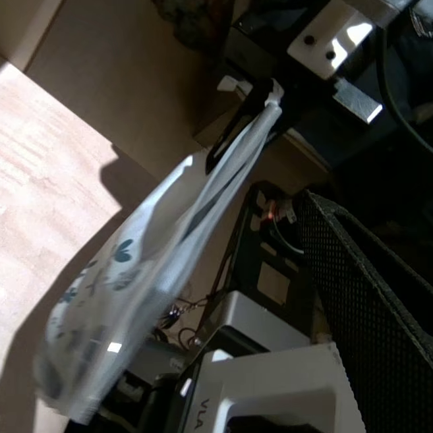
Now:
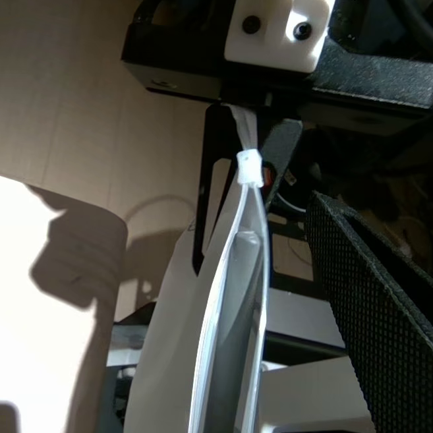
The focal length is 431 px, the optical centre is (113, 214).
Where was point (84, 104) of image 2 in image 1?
[107, 119]
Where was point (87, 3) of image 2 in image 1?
[136, 34]
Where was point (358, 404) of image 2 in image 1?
[318, 379]
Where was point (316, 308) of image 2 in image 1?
[282, 329]
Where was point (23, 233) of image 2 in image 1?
[88, 169]
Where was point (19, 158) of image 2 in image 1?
hidden
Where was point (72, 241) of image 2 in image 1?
[123, 190]
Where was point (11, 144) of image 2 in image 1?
hidden
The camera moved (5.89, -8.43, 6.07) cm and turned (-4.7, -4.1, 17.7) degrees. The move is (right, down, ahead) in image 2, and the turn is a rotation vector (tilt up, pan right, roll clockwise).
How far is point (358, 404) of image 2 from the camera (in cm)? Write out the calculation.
Match in image 1: (318, 379)
Lens distortion: small
Without the rotation = (318, 379) rotated by (4.7, 4.1, -17.7) degrees = (388, 271)
Parallax in y = 271 − 404 = -133 px
Pixels from centre = 271 − 214 = 57 px
Depth = (focal length × move down − pixels from centre × move ahead) / parallax = (431 × (-8.43) − 57 × 6.07) / (-133) = (-3633.33 − 345.99) / (-133) = -3979.32 / (-133) = 29.9 cm
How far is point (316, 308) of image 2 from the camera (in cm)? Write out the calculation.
Match in image 1: (282, 329)
Lens distortion: small
Without the rotation = (282, 329) rotated by (4.7, 4.1, -17.7) degrees = (338, 233)
Parallax in y = 233 − 308 = -75 px
Pixels from centre = 233 − 214 = 19 px
Depth = (focal length × move down − pixels from centre × move ahead) / parallax = (431 × (-8.43) − 19 × 6.07) / (-75) = (-3633.33 − 115.33) / (-75) = -3748.66 / (-75) = 50.0 cm
